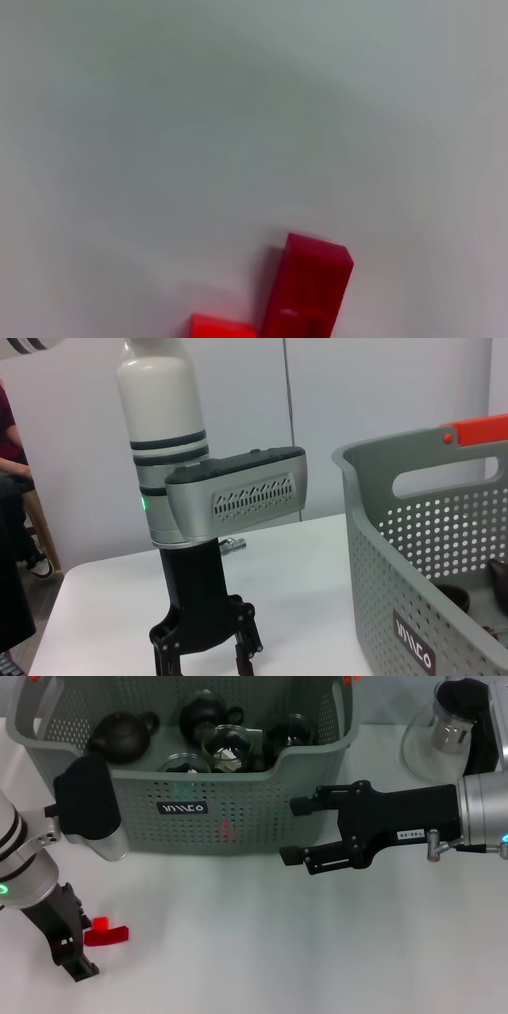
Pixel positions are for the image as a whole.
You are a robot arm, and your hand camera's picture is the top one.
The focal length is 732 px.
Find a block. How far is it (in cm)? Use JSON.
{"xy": [304, 293], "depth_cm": 18.1}
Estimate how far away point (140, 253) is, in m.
0.19
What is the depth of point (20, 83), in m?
0.19
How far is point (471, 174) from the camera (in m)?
0.20
